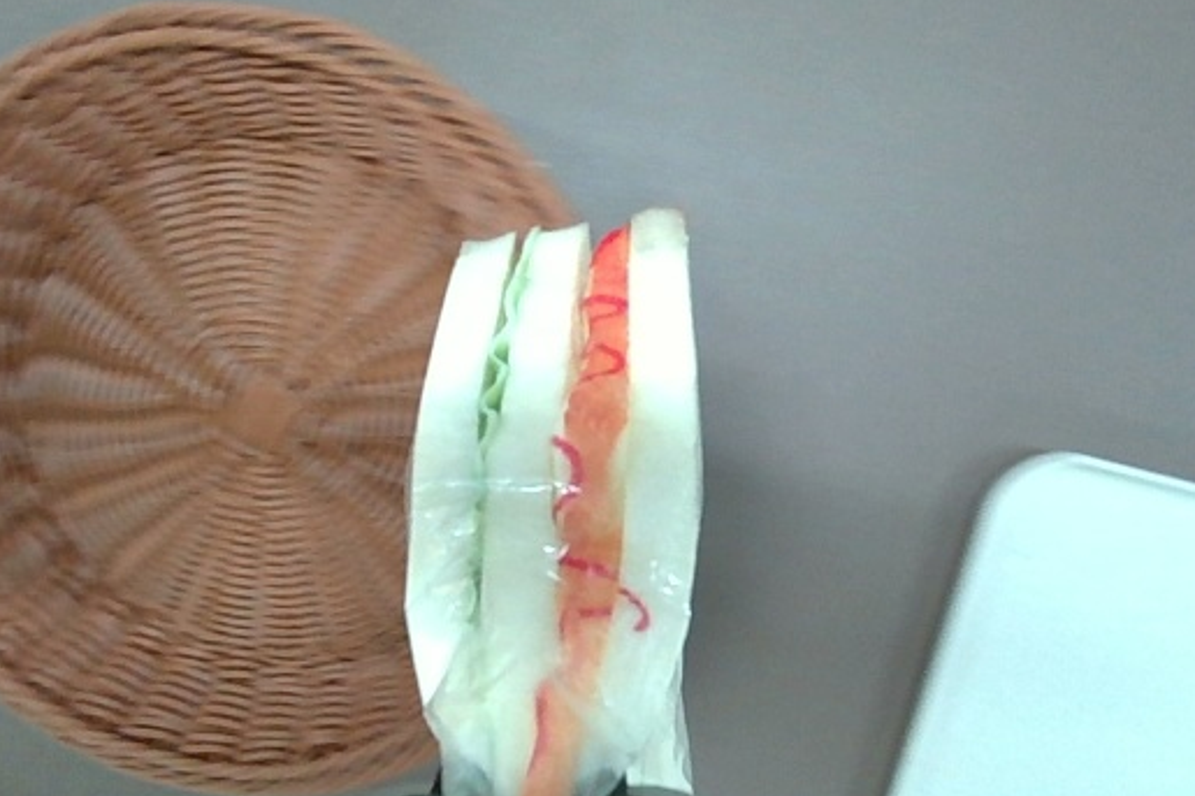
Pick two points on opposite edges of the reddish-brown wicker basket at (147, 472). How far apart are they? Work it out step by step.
Actual size ≈ 28.5 cm
Edges: (81, 748), (275, 12)
Size in pixels = √((275 - 81)² + (748 - 12)²) = 761 px
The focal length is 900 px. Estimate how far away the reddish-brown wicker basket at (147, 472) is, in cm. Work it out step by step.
Distance from the camera = focal length · actual size / size in pixels = 900 · 28.5 / 761 = 33.7 cm
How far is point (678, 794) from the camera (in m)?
0.124
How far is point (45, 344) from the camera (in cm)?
36.7
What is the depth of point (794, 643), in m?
0.394
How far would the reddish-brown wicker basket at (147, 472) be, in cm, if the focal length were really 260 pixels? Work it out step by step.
Distance from the camera = focal length · actual size / size in pixels = 260 · 28.5 / 761 = 9.7 cm
